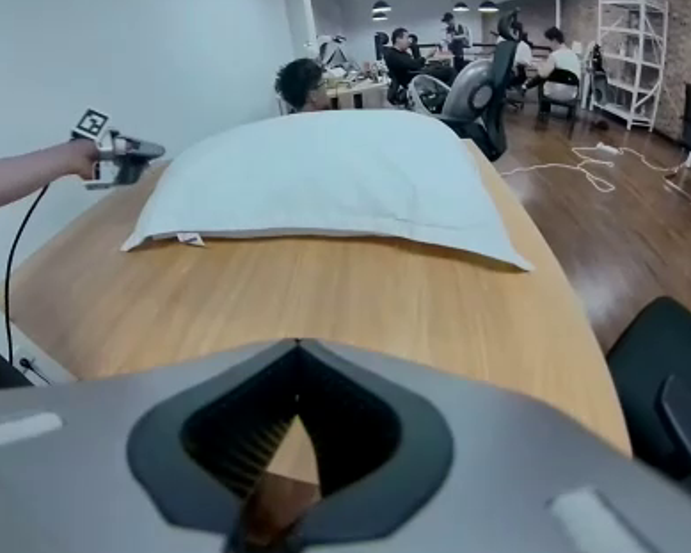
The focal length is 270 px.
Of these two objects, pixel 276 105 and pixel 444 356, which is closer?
pixel 444 356

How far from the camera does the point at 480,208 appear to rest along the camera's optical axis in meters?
0.369

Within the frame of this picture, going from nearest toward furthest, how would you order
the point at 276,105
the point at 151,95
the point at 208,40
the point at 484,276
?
1. the point at 484,276
2. the point at 151,95
3. the point at 208,40
4. the point at 276,105

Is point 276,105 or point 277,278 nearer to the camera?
point 277,278

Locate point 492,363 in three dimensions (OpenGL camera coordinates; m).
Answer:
(0.163, -0.101, -0.292)

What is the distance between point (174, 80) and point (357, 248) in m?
1.750

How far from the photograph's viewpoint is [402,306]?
349mm

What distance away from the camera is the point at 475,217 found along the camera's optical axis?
0.363 meters

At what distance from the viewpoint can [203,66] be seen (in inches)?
54.27

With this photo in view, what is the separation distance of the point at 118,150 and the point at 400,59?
311.5 centimetres

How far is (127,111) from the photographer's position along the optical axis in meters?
0.912

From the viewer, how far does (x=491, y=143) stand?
4.575 ft

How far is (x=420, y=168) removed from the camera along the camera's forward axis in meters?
0.373

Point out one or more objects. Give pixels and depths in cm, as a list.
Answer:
- pillow (333, 184): 38.0 cm

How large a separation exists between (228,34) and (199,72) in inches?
25.68

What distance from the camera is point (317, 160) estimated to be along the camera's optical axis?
38.3 centimetres

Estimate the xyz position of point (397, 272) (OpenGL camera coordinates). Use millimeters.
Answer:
(73, 4, -387)

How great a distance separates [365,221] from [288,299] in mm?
152
